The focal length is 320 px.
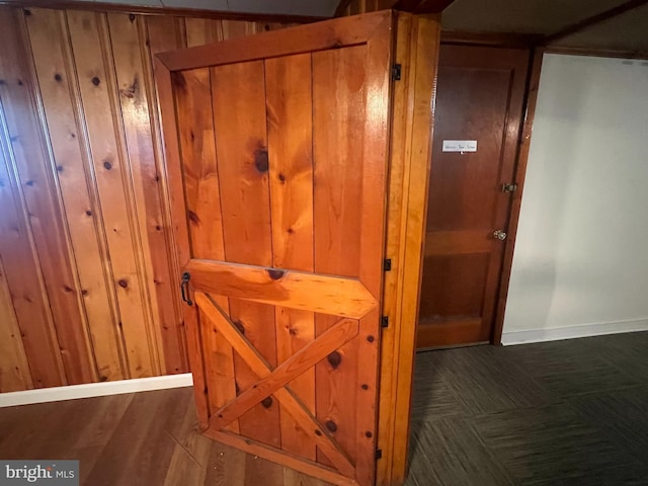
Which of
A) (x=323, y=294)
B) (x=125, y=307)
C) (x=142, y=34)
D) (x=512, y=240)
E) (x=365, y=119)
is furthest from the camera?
(x=512, y=240)

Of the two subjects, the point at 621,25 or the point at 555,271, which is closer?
the point at 621,25

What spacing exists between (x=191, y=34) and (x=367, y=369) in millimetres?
1847

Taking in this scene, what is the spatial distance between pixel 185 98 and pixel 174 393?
1.79 meters

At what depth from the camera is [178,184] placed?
146 centimetres

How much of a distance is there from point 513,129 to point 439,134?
0.52 m

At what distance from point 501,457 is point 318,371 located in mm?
1086

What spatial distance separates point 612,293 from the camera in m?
2.67

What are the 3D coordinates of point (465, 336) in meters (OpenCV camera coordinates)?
(1.12, 0.74, 2.57)

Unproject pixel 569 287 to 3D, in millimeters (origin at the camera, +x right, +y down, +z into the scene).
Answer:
(1962, 352, 2596)

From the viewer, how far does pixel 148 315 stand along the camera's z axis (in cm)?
204

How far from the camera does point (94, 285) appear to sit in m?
1.93

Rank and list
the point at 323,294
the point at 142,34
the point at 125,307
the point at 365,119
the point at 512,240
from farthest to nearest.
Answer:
1. the point at 512,240
2. the point at 125,307
3. the point at 142,34
4. the point at 323,294
5. the point at 365,119

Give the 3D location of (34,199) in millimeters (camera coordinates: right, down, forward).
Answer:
(-1559, -232, 1752)

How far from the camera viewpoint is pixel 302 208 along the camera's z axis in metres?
1.29

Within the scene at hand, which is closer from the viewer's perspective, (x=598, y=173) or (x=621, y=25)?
(x=621, y=25)

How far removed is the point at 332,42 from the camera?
109 cm

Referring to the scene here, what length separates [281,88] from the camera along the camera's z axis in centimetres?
121

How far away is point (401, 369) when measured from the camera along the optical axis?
1.34 metres

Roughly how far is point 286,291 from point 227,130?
71cm

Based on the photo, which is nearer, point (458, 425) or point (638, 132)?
point (458, 425)

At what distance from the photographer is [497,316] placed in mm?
2527

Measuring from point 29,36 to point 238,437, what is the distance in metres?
2.25
